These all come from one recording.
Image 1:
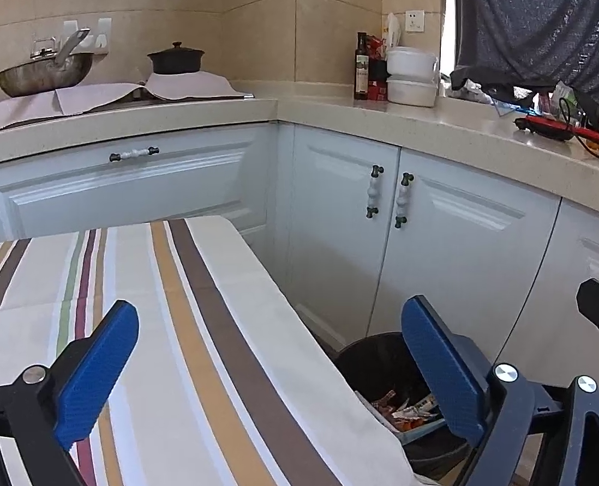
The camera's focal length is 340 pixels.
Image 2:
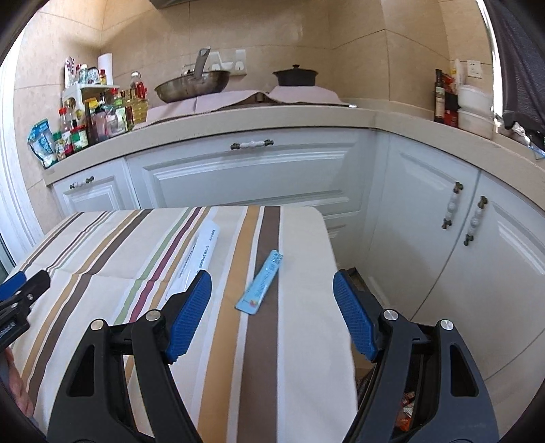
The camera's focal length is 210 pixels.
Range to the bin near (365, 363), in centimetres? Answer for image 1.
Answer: around 56.2 centimetres
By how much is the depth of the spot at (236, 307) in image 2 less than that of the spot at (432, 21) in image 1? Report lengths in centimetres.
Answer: 74.0 centimetres
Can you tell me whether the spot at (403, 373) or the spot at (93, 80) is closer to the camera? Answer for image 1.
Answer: the spot at (403, 373)
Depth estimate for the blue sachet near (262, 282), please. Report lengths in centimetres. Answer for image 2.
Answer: around 22.4 centimetres
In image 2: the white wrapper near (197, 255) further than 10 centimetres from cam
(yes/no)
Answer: yes
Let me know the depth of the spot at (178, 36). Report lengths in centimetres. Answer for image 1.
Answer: around 107.1 centimetres
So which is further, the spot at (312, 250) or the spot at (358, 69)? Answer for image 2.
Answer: the spot at (358, 69)
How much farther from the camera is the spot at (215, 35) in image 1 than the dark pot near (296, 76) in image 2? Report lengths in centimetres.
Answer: 47.1 centimetres
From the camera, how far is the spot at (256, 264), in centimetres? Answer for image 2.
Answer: around 26.2 centimetres
